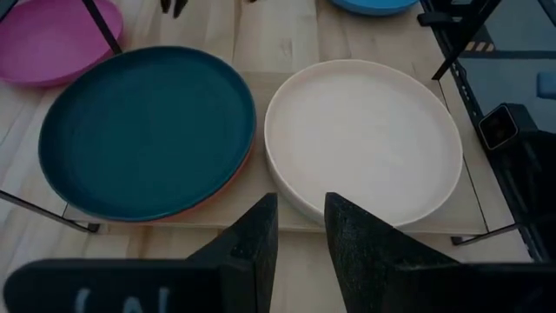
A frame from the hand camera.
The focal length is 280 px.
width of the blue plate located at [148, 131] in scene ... 19.4 cm
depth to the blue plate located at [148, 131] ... 29.4 cm
